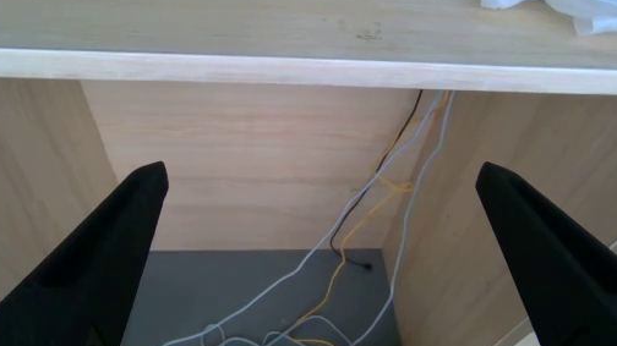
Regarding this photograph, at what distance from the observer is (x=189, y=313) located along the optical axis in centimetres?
106.7

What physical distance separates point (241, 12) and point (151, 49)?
0.220 ft

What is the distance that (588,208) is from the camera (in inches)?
19.85

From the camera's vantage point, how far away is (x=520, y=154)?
0.628 m

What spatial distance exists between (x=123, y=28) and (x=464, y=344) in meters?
0.787

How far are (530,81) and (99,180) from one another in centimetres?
85.4

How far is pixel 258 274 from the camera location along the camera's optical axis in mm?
1155

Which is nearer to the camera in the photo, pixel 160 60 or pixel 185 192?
pixel 160 60

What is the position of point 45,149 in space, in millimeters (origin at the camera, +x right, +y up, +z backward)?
(-444, 39, -657)

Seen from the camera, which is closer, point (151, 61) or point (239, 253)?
point (151, 61)

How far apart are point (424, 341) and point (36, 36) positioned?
95.9 cm

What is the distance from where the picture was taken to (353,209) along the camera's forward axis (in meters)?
1.113

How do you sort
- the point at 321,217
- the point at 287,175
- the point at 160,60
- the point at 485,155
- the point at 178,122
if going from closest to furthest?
the point at 160,60
the point at 485,155
the point at 178,122
the point at 287,175
the point at 321,217

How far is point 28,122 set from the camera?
2.017 feet

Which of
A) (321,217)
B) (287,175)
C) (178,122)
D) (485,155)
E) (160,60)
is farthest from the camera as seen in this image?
(321,217)

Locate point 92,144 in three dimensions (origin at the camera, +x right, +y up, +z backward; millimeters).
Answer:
(-462, 59, -836)

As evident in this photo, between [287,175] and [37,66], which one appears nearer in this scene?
[37,66]

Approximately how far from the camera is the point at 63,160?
0.712 meters

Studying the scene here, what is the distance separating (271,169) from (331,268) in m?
0.388

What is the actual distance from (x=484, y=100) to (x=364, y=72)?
530mm

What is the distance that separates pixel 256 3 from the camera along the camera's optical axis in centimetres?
28.7

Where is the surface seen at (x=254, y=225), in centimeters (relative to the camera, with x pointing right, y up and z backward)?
(-16.2, -15.4, -114.8)

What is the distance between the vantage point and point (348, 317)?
1110 mm
